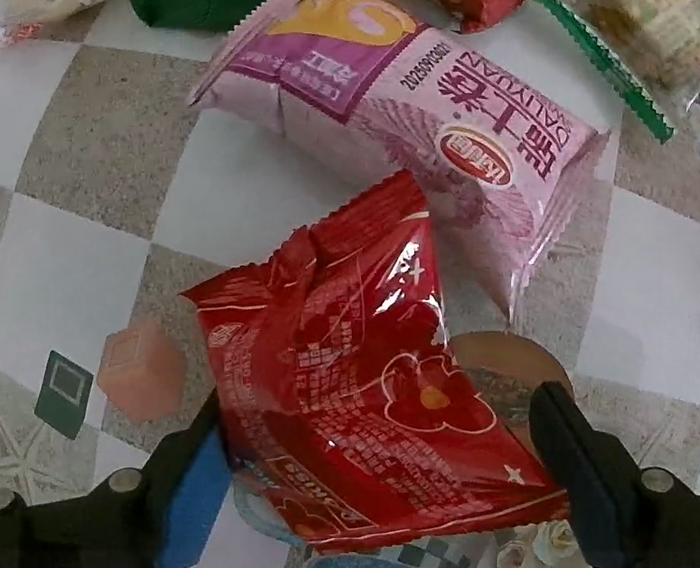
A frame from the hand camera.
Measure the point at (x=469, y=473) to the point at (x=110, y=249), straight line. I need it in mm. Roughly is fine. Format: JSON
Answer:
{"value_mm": 104}
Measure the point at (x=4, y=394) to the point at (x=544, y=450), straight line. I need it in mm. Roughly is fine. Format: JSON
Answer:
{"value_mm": 148}
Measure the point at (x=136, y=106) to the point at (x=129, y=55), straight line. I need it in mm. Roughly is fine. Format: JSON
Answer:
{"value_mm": 20}
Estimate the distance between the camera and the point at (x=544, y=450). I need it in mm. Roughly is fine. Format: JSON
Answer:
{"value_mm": 88}
